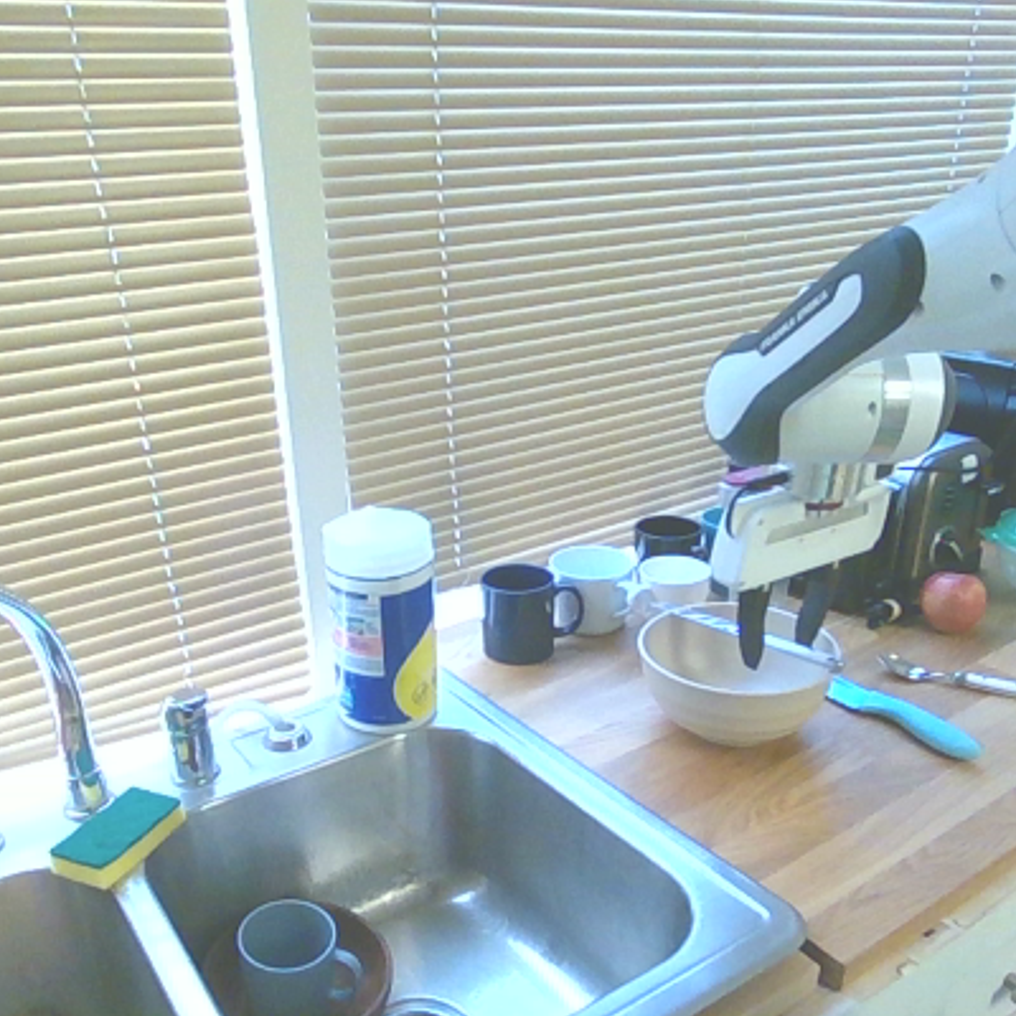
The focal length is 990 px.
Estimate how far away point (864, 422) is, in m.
0.72
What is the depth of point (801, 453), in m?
0.74
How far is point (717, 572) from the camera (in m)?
0.86
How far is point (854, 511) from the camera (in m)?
0.91
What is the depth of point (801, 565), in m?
0.89
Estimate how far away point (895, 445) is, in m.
0.73
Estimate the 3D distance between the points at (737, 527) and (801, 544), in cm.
8.2
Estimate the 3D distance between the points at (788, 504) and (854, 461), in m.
0.10
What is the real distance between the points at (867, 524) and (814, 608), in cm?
9.3
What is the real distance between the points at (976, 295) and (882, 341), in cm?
6.0
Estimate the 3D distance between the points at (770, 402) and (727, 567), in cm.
20.1
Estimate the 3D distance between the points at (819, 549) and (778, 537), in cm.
6.1
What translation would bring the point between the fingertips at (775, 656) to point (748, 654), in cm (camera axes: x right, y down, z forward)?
-3.9, -0.5, -3.5
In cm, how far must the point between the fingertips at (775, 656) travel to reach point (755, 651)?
5.3
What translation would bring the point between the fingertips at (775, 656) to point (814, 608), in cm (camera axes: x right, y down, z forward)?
3.6, -4.7, -0.2
